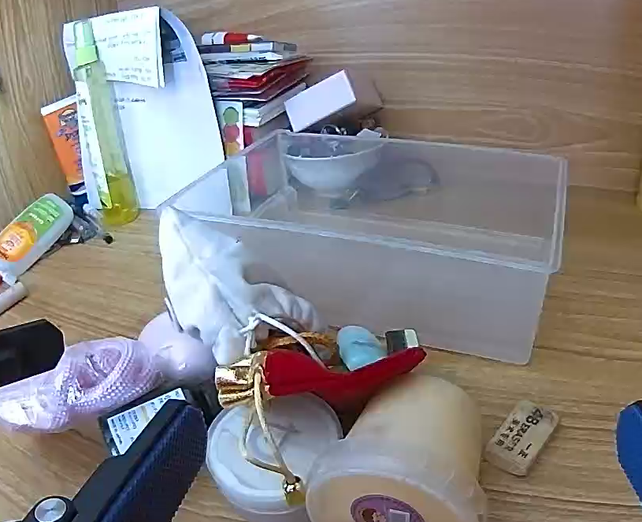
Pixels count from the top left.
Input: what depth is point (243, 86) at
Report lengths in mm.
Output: About 423 mm
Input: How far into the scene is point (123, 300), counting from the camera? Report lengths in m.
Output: About 0.376 m
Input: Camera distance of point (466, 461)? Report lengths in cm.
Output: About 16.1 cm
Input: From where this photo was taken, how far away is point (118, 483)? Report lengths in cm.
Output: About 7.6 cm
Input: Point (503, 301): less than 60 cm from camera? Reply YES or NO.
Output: YES
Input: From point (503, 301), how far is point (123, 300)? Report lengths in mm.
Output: About 291 mm
